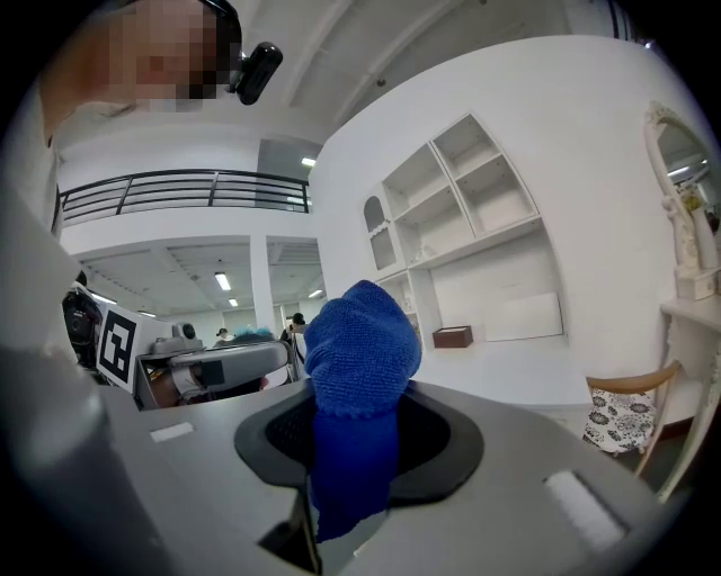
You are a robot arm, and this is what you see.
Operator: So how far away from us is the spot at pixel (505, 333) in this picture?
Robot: 74.4 cm.
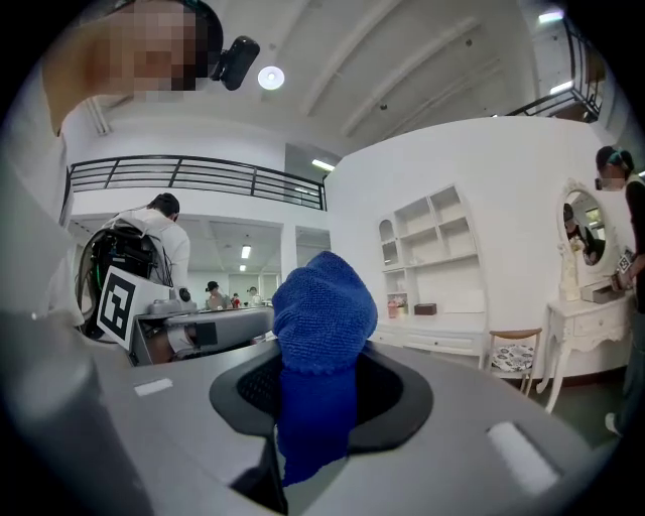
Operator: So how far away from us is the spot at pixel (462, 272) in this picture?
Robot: 117.1 cm.
